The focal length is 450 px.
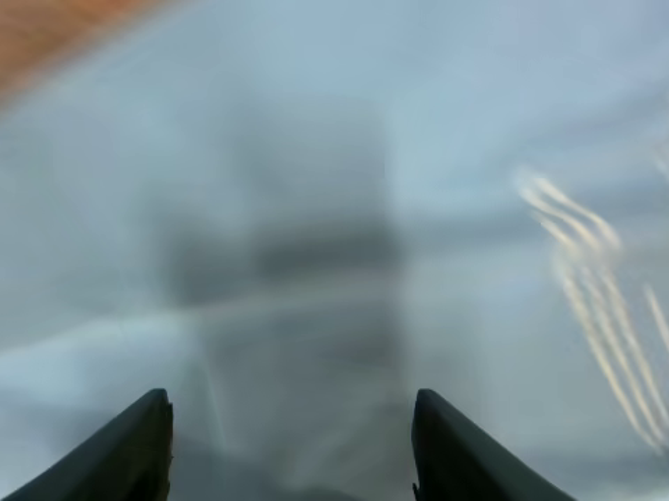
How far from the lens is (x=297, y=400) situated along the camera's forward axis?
14.9cm

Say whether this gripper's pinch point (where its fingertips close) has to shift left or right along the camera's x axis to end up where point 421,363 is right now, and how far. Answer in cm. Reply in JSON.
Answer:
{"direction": "right", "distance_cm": 4.0}

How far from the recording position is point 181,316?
12.4 centimetres

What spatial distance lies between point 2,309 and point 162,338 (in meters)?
0.040

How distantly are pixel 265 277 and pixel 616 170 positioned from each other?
0.144m

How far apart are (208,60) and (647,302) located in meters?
0.215

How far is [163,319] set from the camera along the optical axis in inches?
4.79

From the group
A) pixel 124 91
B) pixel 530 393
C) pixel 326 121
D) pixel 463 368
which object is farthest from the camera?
pixel 530 393

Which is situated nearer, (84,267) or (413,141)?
(84,267)

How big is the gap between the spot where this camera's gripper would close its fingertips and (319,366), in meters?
0.054

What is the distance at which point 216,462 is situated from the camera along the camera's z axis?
143mm

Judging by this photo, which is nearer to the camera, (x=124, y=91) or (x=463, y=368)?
(x=124, y=91)

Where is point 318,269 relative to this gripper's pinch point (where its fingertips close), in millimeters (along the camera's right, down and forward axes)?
(4, -28, 44)

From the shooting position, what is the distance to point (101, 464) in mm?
61

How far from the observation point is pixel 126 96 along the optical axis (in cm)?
10.3

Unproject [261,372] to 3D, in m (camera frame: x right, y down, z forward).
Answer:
(-0.023, 0.038, 0.140)

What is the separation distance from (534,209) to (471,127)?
0.143 feet

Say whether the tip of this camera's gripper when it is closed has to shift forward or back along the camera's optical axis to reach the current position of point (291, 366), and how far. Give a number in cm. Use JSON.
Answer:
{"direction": "forward", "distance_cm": 5.0}

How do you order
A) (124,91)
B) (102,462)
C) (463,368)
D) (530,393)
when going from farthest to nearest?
(530,393) > (463,368) > (124,91) > (102,462)

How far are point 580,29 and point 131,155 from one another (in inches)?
5.81

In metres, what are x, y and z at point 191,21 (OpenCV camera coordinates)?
(-0.034, -0.054, 0.104)

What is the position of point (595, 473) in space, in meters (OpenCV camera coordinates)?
(0.133, 0.114, 0.240)

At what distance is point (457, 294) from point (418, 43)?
8.5 cm

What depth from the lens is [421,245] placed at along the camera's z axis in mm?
152

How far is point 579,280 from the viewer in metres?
0.192

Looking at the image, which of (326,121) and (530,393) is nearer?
(326,121)

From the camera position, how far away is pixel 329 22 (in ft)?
0.389
